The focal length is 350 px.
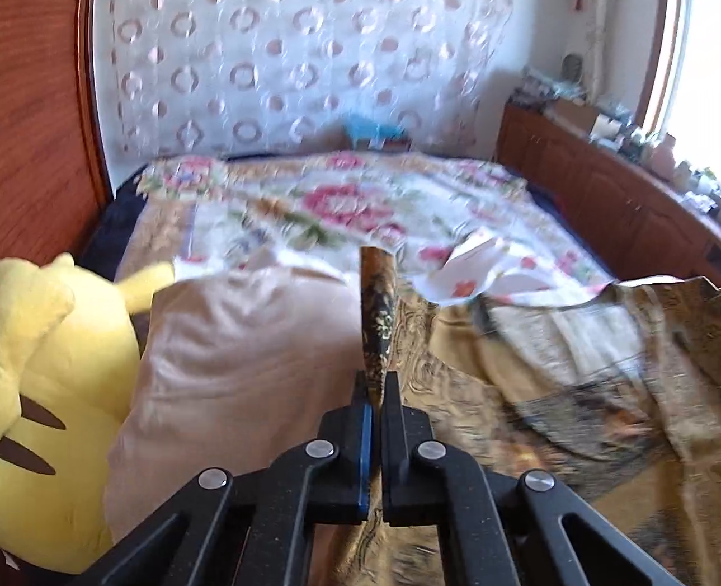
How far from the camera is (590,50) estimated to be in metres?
1.296

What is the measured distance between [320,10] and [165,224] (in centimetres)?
136.7

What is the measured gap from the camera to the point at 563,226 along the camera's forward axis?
1015mm

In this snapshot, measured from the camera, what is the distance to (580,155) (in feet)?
4.417

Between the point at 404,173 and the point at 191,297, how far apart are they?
3.414ft

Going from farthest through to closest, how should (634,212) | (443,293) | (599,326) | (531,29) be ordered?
(531,29) → (634,212) → (443,293) → (599,326)

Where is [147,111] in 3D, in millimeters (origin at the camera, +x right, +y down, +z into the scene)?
(-1140, -960, 1387)

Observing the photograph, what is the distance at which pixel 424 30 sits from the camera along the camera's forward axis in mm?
1427

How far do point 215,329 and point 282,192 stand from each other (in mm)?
843

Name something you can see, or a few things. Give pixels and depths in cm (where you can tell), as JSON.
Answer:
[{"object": "yellow plush toy", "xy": [45, 397]}, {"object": "beige pillow", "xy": [229, 369], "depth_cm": 19.0}, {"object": "gold-brown patterned shirt", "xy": [582, 397], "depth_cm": 21.4}]

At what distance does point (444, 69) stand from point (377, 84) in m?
0.395

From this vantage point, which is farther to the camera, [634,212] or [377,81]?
[377,81]

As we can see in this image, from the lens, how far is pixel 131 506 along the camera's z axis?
12.5 cm

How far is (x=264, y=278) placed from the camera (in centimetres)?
25.4

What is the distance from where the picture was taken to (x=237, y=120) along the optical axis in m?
1.579

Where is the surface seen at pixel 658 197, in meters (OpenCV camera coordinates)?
(1.192, -0.395, 0.965)

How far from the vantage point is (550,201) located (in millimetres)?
1147

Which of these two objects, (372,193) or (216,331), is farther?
(372,193)
